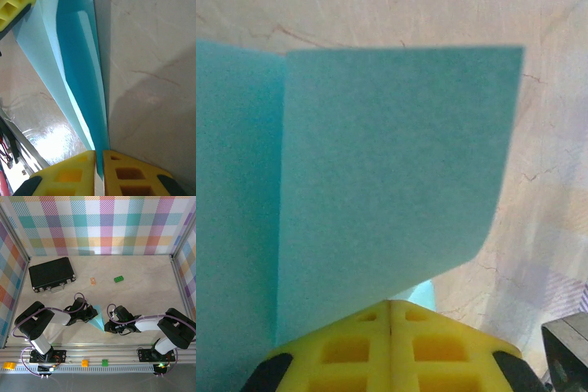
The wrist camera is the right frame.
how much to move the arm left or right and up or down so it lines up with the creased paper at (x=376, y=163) 3 millimeters left, 50 millimeters up
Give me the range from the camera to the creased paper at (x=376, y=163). 65 millimeters
